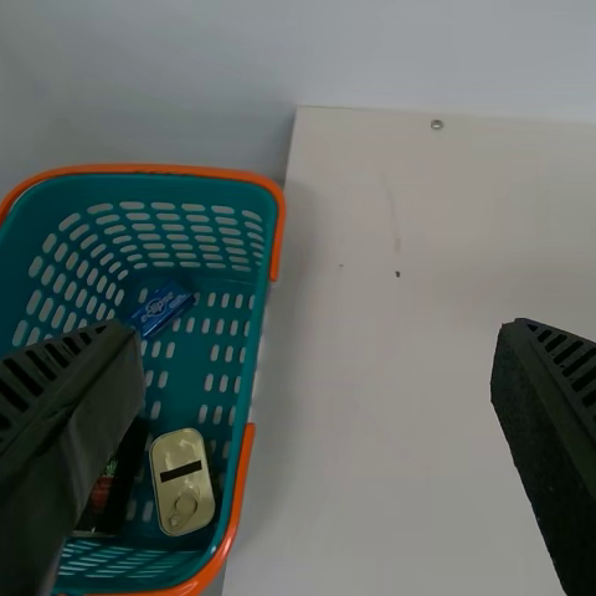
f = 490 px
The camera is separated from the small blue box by 0.60 m.
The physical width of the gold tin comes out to 0.06 m.
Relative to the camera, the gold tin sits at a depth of 0.49 m.
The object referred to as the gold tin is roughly 0.10 m long.
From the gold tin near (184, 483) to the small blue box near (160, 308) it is 0.22 m.
